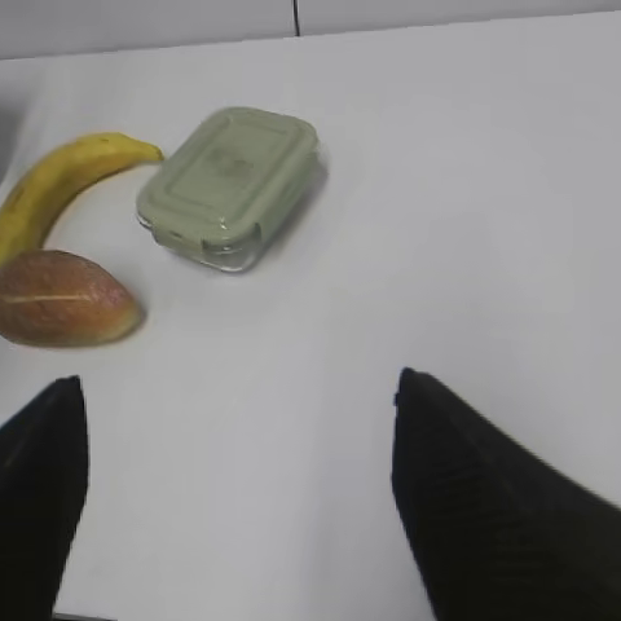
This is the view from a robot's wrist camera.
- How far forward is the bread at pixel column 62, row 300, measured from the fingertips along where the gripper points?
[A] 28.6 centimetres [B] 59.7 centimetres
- [A]
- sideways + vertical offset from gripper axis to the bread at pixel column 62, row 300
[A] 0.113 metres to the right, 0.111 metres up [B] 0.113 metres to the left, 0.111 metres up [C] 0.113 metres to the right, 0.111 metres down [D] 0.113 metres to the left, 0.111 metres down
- [D]
